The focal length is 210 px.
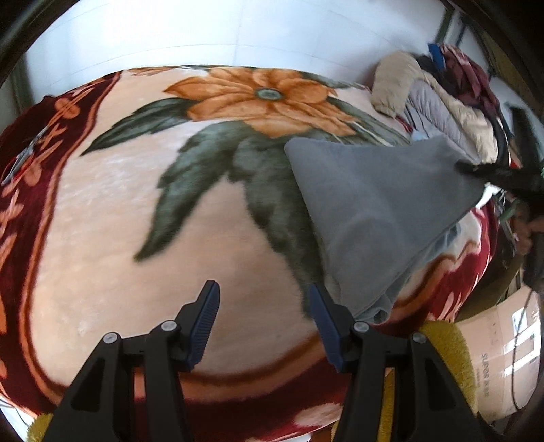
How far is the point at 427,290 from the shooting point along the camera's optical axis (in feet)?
0.720

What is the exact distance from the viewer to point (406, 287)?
222mm

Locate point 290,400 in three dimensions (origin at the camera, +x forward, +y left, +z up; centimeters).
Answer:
(14.4, -2.5, -15.3)

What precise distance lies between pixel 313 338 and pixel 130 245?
0.192m

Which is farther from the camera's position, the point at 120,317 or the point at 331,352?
the point at 120,317

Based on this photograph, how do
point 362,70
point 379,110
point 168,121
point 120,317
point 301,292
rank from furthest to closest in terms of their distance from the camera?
1. point 362,70
2. point 379,110
3. point 168,121
4. point 301,292
5. point 120,317

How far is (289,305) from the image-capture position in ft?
0.577

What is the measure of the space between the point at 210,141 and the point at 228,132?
39 millimetres

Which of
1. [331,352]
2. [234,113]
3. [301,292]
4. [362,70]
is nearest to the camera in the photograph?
[331,352]

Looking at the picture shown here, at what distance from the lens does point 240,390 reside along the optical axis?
13.4 cm

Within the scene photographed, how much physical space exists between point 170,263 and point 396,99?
0.789m

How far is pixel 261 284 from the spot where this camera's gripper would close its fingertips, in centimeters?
5.0

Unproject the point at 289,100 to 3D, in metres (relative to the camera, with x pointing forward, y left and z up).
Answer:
(0.458, -0.067, 0.340)

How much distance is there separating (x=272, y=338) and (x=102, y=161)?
31.8cm

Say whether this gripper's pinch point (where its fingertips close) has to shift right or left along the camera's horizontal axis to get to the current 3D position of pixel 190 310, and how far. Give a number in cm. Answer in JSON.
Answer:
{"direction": "left", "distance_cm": 3.3}

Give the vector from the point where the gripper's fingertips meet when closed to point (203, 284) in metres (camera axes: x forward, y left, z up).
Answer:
(0.037, 0.050, -0.009)

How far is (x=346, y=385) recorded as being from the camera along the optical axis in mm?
164

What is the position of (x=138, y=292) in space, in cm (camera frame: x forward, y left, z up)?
(14.9, 10.6, -5.2)

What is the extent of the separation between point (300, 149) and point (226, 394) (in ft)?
0.873

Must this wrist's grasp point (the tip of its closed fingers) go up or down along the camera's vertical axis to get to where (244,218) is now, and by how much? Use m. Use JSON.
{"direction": "up", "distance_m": 0.049}

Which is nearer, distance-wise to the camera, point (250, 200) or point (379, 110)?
point (250, 200)

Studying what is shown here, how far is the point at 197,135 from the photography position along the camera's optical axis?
28.3cm

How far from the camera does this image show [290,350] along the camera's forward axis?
0.159 m

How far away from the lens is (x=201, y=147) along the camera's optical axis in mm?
264

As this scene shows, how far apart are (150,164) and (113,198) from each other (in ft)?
0.227

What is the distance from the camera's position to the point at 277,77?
500mm

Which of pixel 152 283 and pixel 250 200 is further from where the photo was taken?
pixel 250 200
